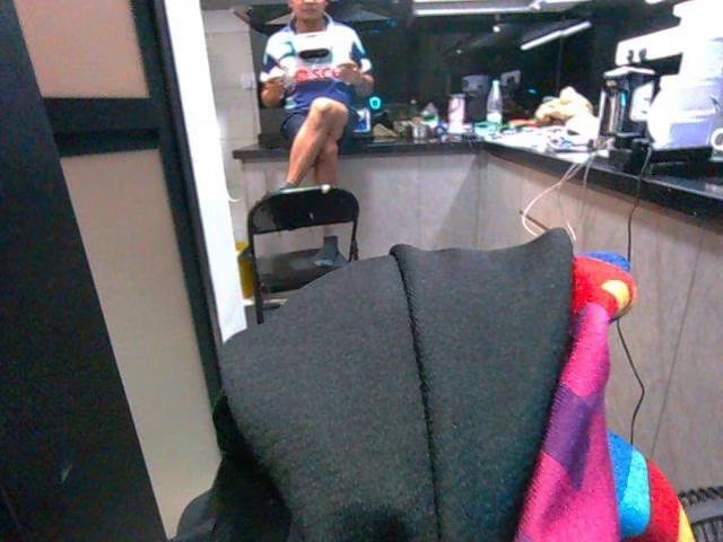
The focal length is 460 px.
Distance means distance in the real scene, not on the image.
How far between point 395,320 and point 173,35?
3.180 ft

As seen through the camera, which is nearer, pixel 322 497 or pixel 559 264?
pixel 322 497

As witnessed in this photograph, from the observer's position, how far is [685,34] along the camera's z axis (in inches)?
49.73

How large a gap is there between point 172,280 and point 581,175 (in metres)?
0.993

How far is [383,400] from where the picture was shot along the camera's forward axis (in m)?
0.067

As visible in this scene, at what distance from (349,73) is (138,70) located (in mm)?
1117

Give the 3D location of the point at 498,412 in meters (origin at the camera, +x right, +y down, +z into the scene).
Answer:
(0.018, 0.020, 0.064)

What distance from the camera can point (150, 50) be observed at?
0.801m

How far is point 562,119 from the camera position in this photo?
191.0 centimetres

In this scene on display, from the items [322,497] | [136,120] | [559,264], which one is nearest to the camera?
[322,497]

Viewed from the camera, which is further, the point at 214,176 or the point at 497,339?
the point at 214,176

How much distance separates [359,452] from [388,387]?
0.010m

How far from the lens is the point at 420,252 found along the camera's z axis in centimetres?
9.1

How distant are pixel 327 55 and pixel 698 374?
1582mm

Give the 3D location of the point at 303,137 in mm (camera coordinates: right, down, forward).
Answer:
(-229, -473, 1633)

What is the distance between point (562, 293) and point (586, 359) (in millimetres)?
13

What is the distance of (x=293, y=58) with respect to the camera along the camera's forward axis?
177.4 cm

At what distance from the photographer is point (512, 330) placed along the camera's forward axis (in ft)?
0.241

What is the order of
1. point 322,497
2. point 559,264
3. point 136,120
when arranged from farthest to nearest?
1. point 136,120
2. point 559,264
3. point 322,497

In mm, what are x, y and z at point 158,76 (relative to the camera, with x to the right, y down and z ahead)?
(-374, -348, 820)

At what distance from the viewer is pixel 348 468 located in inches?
2.42

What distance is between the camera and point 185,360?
950 millimetres
